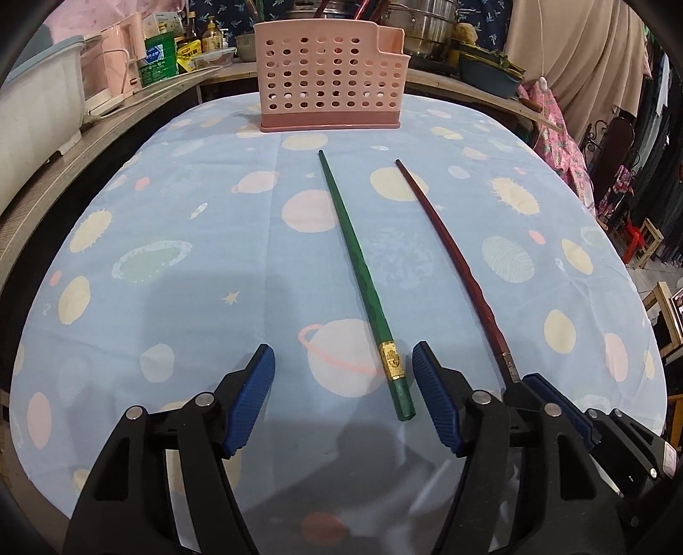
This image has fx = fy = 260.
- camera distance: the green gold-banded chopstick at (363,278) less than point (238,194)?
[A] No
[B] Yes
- [B]
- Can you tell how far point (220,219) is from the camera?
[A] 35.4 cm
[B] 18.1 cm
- [B]
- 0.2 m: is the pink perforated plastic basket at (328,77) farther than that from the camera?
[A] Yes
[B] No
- [A]
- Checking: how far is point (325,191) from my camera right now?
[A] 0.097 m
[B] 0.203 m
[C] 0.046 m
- [B]
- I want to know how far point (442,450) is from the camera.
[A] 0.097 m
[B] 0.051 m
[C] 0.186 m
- [A]
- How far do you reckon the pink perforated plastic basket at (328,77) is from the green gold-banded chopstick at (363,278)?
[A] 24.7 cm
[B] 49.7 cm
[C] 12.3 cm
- [A]
